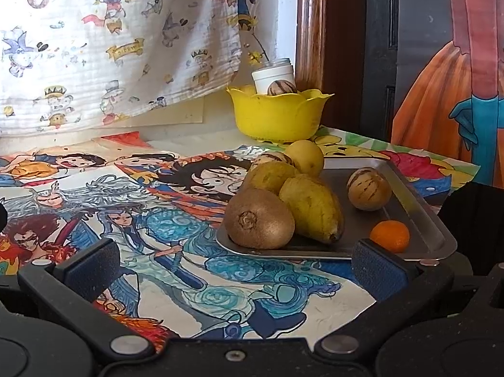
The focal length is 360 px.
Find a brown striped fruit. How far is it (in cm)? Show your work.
Position in the image: (369, 189)
Endpoints: (352, 204), (383, 176)
Size in the image = √((383 - 352)² + (204 - 176)²) = 42 px
True size ≈ 4.4 cm
Distance from the camera = focal length × true size / size in the image = 360 × 4.4 / 42 = 37.7 cm
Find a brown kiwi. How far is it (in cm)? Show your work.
Position in the image: (256, 221)
Endpoints: (225, 213), (294, 225)
Size in the image = √((294 - 225)² + (225 - 213)²) = 70 px
True size ≈ 5.5 cm
Distance from the camera = focal length × true size / size in the image = 360 × 5.5 / 70 = 28.3 cm
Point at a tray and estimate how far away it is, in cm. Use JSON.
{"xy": [433, 241], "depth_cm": 27.6}
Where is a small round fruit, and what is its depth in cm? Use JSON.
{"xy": [390, 234], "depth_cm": 26.8}
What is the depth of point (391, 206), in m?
0.373
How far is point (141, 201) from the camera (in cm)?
38.5
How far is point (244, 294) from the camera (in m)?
0.223
